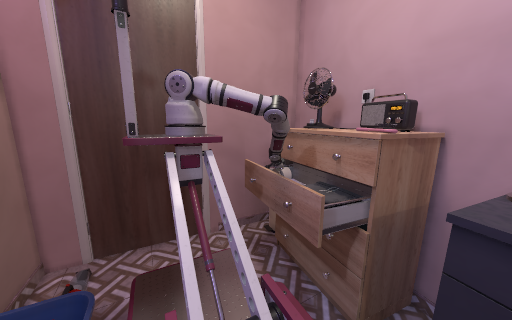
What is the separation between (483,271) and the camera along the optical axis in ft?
1.68

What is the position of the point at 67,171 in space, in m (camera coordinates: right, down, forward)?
(-1.197, 0.073, 1.260)

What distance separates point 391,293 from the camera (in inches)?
39.50

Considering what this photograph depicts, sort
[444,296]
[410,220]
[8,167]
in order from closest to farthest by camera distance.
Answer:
[444,296] → [410,220] → [8,167]

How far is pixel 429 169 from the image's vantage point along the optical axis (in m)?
0.94

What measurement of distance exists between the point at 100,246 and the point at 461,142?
2220 millimetres

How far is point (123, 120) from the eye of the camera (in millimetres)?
1364

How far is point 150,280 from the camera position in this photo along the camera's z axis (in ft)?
3.10

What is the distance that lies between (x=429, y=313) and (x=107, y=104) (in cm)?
223.1

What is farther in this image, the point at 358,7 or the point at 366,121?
the point at 358,7

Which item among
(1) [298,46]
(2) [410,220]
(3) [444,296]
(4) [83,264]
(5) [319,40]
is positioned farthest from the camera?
(1) [298,46]

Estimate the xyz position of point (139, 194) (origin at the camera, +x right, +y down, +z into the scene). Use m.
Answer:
(-0.874, 0.259, 1.488)

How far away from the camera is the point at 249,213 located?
195.7 centimetres

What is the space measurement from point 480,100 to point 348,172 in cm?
59.8

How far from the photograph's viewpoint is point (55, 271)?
51.75 inches

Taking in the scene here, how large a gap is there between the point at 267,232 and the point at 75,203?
1440 millimetres

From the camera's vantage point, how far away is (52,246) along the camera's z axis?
128.8 cm

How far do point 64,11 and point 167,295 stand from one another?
164.2 centimetres

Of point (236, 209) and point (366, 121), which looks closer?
point (366, 121)

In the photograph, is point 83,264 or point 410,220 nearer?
point 410,220

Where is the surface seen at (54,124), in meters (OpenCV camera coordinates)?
(-1.214, -0.214, 1.195)

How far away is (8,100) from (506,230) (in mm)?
2115

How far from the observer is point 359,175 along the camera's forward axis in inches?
33.63
